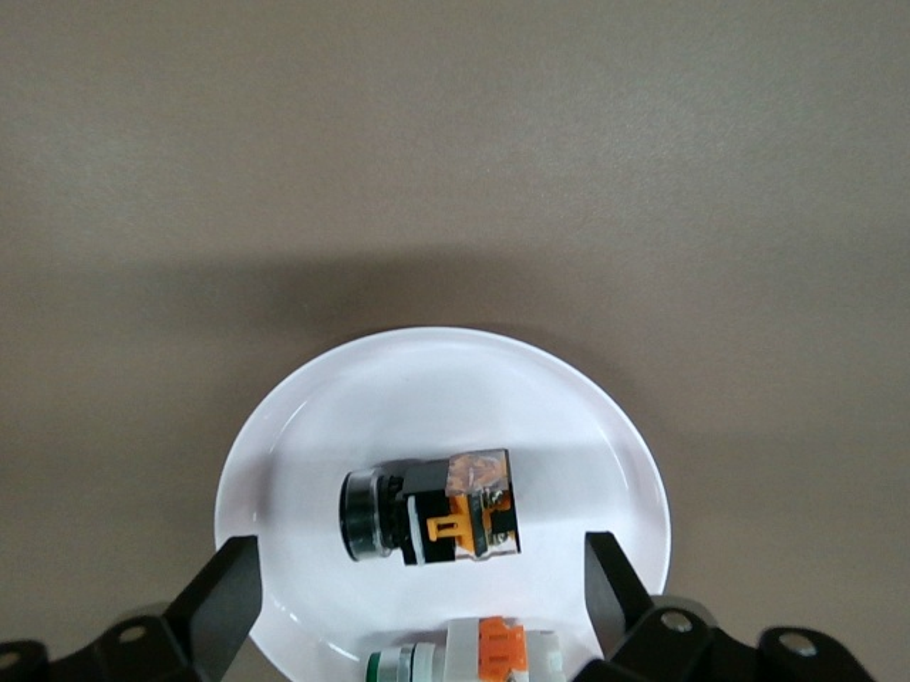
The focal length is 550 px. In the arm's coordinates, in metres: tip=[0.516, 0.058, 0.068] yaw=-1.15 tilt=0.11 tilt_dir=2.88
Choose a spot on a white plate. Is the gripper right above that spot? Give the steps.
White plate: pixel (424, 391)
Going straight down, the gripper lands at: (436, 476)
Gap right in the picture ≈ -0.007 m
Gap up in the picture ≈ 0.027 m
Picture right, in the arm's axes = (cos(yaw), sin(yaw)) = (cos(-1.15), sin(-1.15)) = (0.408, -0.913)
Picture up, in the arm's axes = (-sin(yaw), cos(yaw)) = (0.913, 0.408)
Move = gap right × picture right + gap up × picture up = -0.007 × (0.408, -0.913) + 0.027 × (0.913, 0.408) = (0.022, 0.017) m
Goal = tip + move = (0.516, 0.058) + (0.022, 0.017) = (0.538, 0.075) m
Length of the move = √(0.022² + 0.017²) = 0.028 m
Lined up (within 0.02 m)? 0.028 ≥ 0.02, so no
